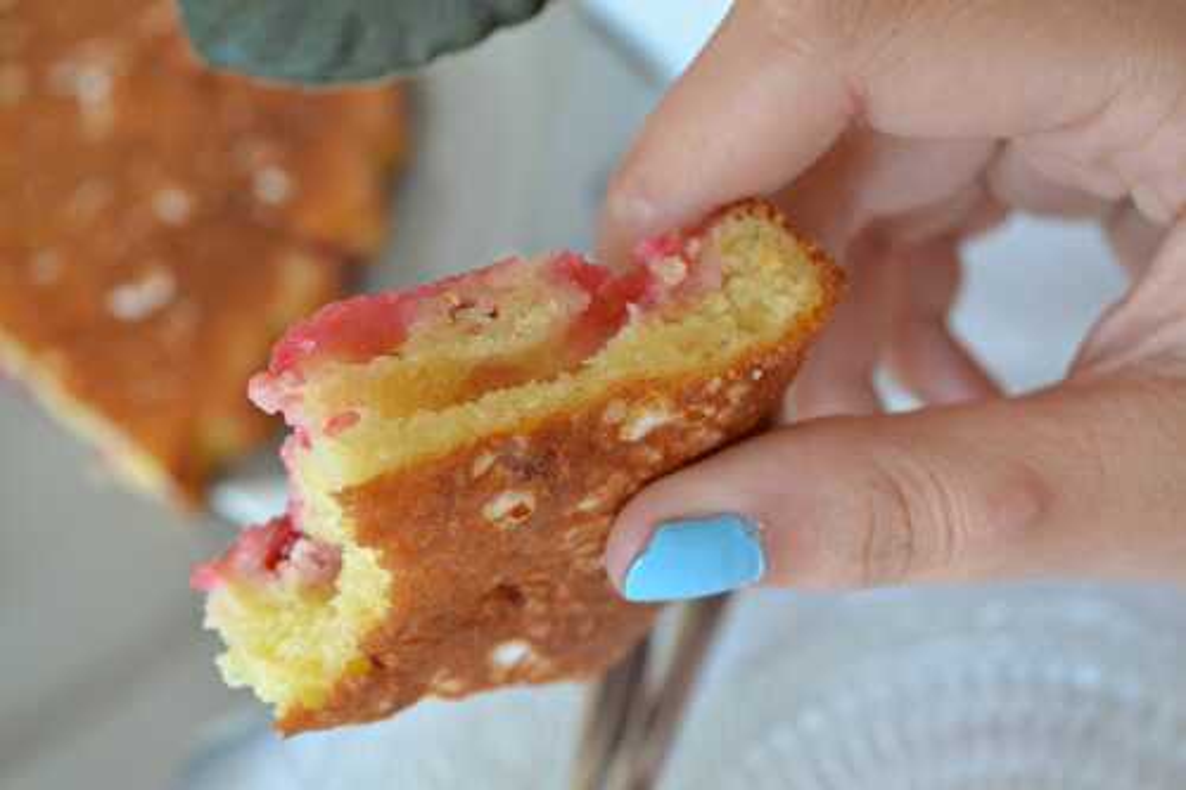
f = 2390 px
Operator: Depth of the piece of cake @ (496,463) from the viewer?
1: 29.8 cm 2: 13.9 cm 3: 20.4 cm 4: 9.5 cm
Robot: 3: 20.4 cm
Operator: How distant is the point at (511,425) from the piece of cake @ (496,463)?
Robot: 0.4 cm.
Operator: I want to know how far the point at (281,39) is from the camera.
1: 43.2 cm 2: 22.2 cm
Robot: 2: 22.2 cm
Operator: Find the depth of the point at (760,39).
1: 22.3 cm 2: 7.2 cm 3: 39.2 cm 4: 12.7 cm
Robot: 1: 22.3 cm
